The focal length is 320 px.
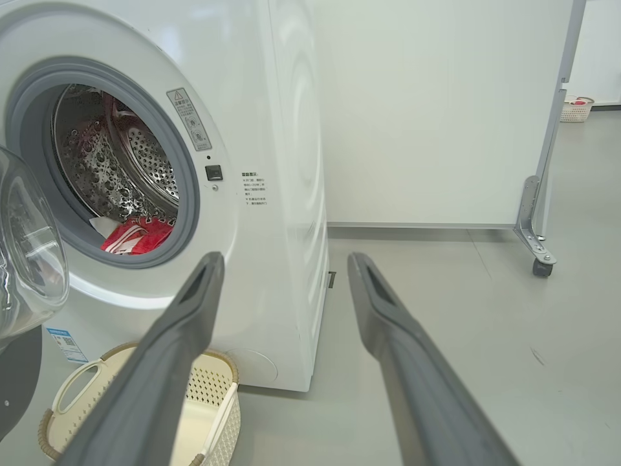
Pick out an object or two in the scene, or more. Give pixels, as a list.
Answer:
- steel drum (118, 162)

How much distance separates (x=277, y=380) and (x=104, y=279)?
355 millimetres

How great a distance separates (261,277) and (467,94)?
2.089ft

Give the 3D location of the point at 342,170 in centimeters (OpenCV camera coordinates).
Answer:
(8.3, -16.5, 87.7)

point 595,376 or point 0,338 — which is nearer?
point 0,338

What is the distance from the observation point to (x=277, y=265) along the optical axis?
43.1 centimetres

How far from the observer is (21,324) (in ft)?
0.984

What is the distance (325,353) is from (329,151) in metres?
0.505

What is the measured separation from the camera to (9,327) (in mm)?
289

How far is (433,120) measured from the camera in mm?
796

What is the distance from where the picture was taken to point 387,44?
74.1 centimetres

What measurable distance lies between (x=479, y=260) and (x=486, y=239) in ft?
0.360

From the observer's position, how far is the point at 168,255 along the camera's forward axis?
46.8 cm

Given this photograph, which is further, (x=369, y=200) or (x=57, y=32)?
(x=369, y=200)

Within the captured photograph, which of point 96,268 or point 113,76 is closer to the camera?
point 113,76

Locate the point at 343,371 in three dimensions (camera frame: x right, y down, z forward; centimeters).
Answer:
(6.3, 26.3, 59.8)

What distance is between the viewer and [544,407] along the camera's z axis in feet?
1.498

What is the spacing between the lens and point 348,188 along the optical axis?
89.7cm
